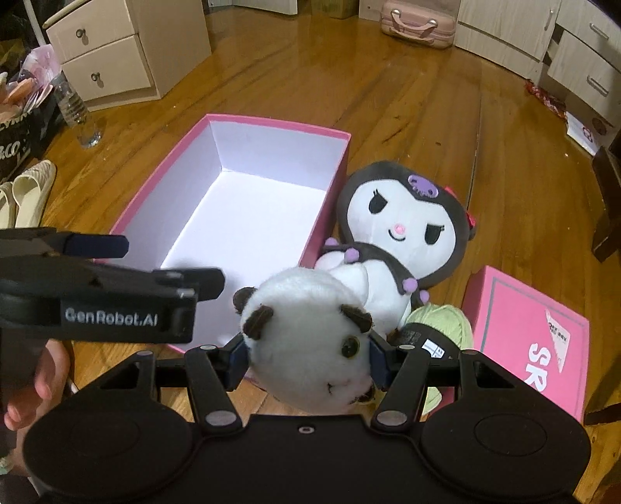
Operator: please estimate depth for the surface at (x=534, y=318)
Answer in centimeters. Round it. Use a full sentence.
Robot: The surface at (x=534, y=318) lies at roughly 25cm from the camera.
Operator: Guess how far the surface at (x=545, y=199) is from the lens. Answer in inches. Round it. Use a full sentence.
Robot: From the viewpoint of this photo, the surface at (x=545, y=199) is 16in away.
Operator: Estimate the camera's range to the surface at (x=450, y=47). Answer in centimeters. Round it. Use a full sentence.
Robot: The distance from the camera to the surface at (x=450, y=47) is 78cm.
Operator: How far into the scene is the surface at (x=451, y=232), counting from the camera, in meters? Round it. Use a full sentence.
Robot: The distance between the lens and the surface at (x=451, y=232) is 0.25m.
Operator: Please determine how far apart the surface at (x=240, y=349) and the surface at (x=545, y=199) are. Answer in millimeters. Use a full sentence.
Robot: The distance from the surface at (x=240, y=349) to the surface at (x=545, y=199) is 605mm.
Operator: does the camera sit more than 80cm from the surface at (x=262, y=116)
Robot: No.
